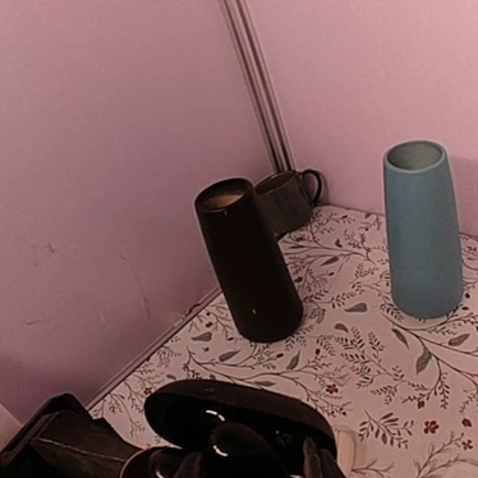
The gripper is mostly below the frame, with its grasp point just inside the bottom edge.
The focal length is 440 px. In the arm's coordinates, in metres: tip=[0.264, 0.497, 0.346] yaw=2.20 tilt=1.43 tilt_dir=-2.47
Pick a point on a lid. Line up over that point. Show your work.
Lid: at (185, 408)
Where the gripper would land: (256, 468)
Error right in the image ~ -0.019 m
Error up in the image ~ 0.019 m
Image right, in the arm's axes = (cos(yaw), sin(yaw)) = (cos(2.20), sin(2.20)) = (-0.589, 0.808)
Image up, in the arm's axes = (-sin(yaw), cos(yaw)) = (-0.808, -0.589)
Move = error right * image right + error up * image up = -0.019 * (-0.589, 0.808) + 0.019 * (-0.808, -0.589) = (-0.004, -0.027) m
Target = tip + move = (0.264, 0.497) + (-0.004, -0.027) = (0.260, 0.470) m
Length of the move = sqrt((-0.004)**2 + (-0.027)**2) = 0.027 m
Lined up to begin with (within 0.02 m)? 0.027 >= 0.02, so no
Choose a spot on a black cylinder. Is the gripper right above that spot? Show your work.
Black cylinder: at (256, 283)
Where the gripper would land: (256, 468)
Error right in the image ~ -0.066 m
Error up in the image ~ 0.368 m
Image right, in the arm's axes = (cos(yaw), sin(yaw)) = (cos(2.20), sin(2.20)) = (-0.589, 0.808)
Image up, in the arm's axes = (-sin(yaw), cos(yaw)) = (-0.808, -0.589)
Move = error right * image right + error up * image up = -0.066 * (-0.589, 0.808) + 0.368 * (-0.808, -0.589) = (-0.258, -0.270) m
Target = tip + move = (0.264, 0.497) + (-0.258, -0.270) = (0.006, 0.227) m
Length of the move = sqrt((-0.258)**2 + (-0.270)**2) = 0.373 m
Lined up (within 0.02 m)? 0.373 >= 0.02, so no
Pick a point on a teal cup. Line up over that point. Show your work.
Teal cup: at (421, 202)
Where the gripper would land: (256, 468)
Error right in the image ~ 0.136 m
Error up in the image ~ 0.334 m
Image right, in the arm's axes = (cos(yaw), sin(yaw)) = (cos(2.20), sin(2.20)) = (-0.589, 0.808)
Image up, in the arm's axes = (-sin(yaw), cos(yaw)) = (-0.808, -0.589)
Move = error right * image right + error up * image up = 0.136 * (-0.589, 0.808) + 0.334 * (-0.808, -0.589) = (-0.350, -0.087) m
Target = tip + move = (0.264, 0.497) + (-0.350, -0.087) = (-0.086, 0.410) m
Length of the move = sqrt((-0.350)**2 + (-0.087)**2) = 0.361 m
Lined up to begin with (within 0.02 m)? 0.361 >= 0.02, so no
